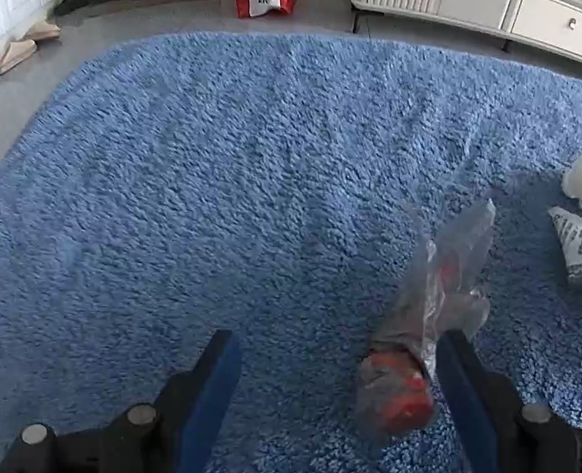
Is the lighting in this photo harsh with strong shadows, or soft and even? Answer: Soft and even
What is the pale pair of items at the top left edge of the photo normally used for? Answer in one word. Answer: Footwear
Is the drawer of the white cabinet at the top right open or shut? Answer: The drawer is shut.
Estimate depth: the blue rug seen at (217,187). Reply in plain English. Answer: It's 0.196 m away.
